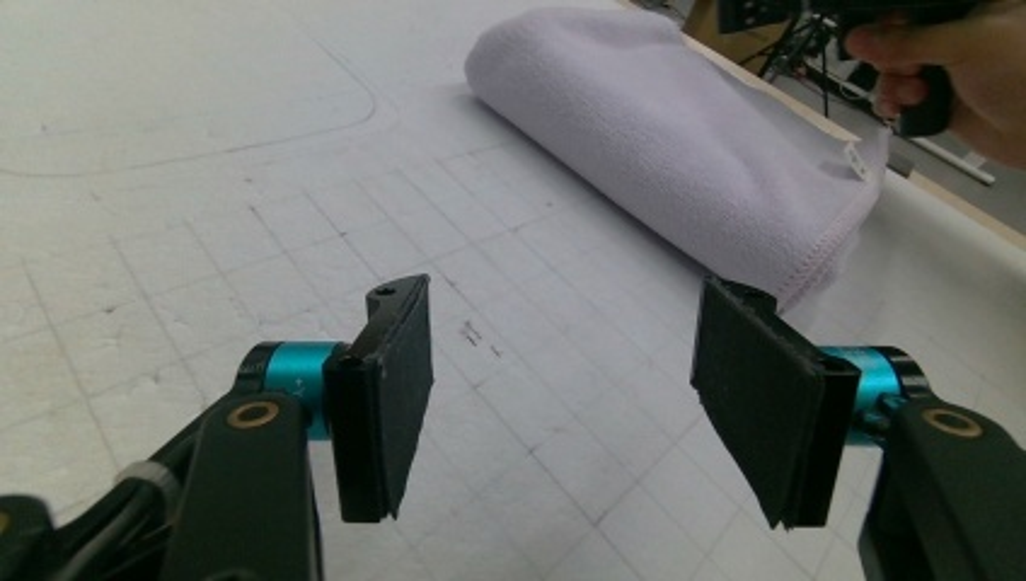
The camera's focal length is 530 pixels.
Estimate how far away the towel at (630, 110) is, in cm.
23.1
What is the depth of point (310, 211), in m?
0.178
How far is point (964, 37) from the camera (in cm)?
26.4
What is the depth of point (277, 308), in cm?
14.8
